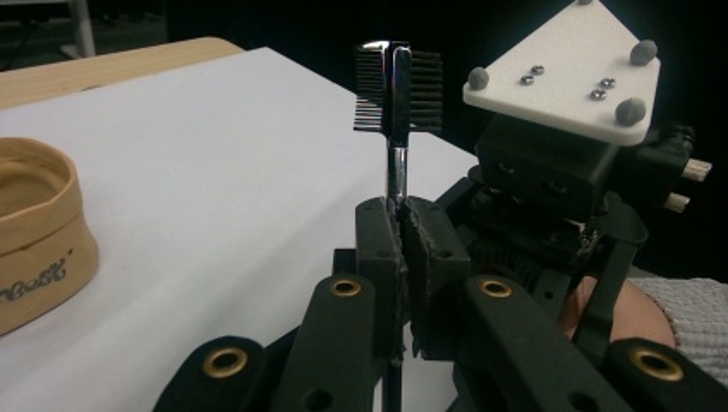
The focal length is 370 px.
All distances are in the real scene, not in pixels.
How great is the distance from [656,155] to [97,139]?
0.40 m

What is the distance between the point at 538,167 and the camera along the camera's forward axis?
0.13 metres

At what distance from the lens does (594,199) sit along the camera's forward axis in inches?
4.96

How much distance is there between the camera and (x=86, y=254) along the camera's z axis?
0.718ft

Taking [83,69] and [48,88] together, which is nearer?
[48,88]

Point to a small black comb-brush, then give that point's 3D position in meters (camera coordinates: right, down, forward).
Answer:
[397,78], at (0.009, -0.036, 0.103)

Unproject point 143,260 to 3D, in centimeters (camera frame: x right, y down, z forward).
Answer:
(-15.3, 3.7, 25.6)

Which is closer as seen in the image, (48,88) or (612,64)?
(612,64)

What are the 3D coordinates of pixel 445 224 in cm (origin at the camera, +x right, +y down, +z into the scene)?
(2.0, 0.4, 9.4)

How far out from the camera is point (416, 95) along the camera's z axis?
11.3 centimetres

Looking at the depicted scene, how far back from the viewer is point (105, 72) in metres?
0.45

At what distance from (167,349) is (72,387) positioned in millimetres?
45

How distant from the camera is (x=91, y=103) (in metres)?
0.36

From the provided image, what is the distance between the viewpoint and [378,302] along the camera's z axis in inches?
3.22

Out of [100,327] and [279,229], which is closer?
[100,327]

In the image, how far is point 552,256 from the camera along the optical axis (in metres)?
0.14

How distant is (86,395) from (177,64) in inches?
17.32

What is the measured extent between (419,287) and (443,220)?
0.02 meters
